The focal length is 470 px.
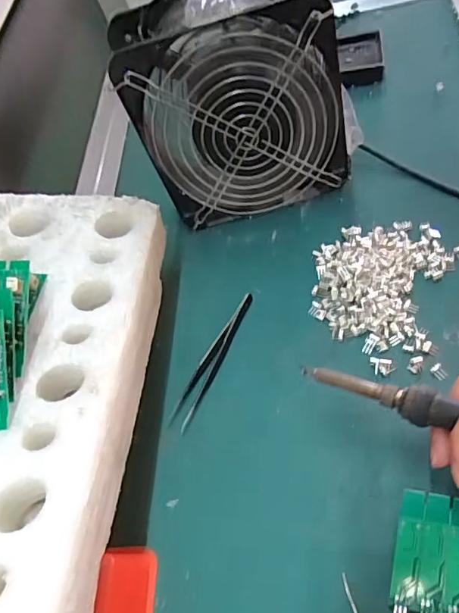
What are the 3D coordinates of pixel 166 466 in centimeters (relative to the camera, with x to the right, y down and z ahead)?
(-4.0, 11.4, 31.7)

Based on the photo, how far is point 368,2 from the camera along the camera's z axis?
1.921 ft

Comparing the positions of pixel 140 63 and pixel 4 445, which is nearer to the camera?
pixel 4 445

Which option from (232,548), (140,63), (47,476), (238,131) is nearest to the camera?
(47,476)

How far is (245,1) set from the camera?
1.068ft

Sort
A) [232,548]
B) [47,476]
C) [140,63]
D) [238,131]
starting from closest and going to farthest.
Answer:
1. [47,476]
2. [232,548]
3. [140,63]
4. [238,131]

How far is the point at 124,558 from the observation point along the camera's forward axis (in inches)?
10.64

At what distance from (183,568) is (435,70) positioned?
51.0 centimetres

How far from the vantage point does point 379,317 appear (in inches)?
12.95

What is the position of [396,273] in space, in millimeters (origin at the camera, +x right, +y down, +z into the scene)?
(129, -20, 345)

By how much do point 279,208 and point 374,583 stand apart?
0.311 metres

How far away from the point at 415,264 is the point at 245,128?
6.35 inches

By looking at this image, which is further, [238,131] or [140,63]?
[238,131]

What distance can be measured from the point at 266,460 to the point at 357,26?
1.675 ft

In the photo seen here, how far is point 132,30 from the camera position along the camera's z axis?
37.2 cm

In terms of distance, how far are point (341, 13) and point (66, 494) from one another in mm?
589

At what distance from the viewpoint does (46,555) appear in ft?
0.691

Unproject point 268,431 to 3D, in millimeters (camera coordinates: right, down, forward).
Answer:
(30, 90, 310)

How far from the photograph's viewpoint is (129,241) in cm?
35.7

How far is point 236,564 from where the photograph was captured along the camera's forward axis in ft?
0.868

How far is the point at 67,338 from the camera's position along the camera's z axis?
299mm

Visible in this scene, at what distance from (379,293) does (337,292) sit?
31 millimetres

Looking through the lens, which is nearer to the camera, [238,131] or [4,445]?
[4,445]
